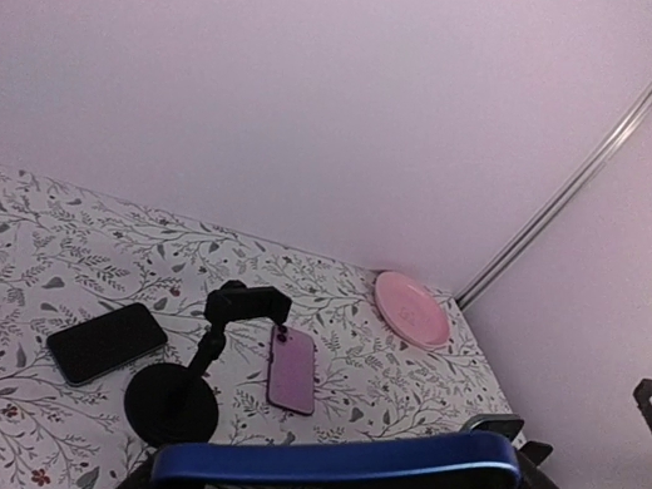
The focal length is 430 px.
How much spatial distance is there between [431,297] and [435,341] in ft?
0.402

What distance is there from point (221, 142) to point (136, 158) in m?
0.137

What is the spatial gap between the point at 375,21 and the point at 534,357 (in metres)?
0.770

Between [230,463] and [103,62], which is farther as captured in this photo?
[103,62]

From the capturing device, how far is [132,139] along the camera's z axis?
59.1cm

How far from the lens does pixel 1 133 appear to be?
0.507 meters

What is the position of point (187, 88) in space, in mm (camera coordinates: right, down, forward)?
(-197, -222, 561)

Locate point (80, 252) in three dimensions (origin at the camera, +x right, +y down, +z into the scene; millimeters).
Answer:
(-340, 9, 528)

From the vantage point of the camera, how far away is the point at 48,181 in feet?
1.892

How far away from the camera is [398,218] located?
0.842 m

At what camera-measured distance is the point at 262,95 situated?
0.601 m

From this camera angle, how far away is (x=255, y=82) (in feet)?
1.913

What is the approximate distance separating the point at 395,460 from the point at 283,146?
2.102 ft

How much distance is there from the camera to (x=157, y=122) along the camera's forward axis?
1.915 feet

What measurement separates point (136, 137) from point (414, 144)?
18.16 inches

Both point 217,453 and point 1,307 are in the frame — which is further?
point 1,307

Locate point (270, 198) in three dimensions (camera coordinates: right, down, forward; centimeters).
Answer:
(-9.6, -7.9, 73.4)

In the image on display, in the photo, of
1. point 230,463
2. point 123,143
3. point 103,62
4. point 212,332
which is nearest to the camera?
point 230,463

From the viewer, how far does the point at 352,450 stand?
0.068 metres

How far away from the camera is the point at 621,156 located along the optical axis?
0.802 meters

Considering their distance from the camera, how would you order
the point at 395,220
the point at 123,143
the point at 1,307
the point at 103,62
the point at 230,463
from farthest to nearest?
the point at 395,220, the point at 123,143, the point at 103,62, the point at 1,307, the point at 230,463

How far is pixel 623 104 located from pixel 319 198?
28.25 inches
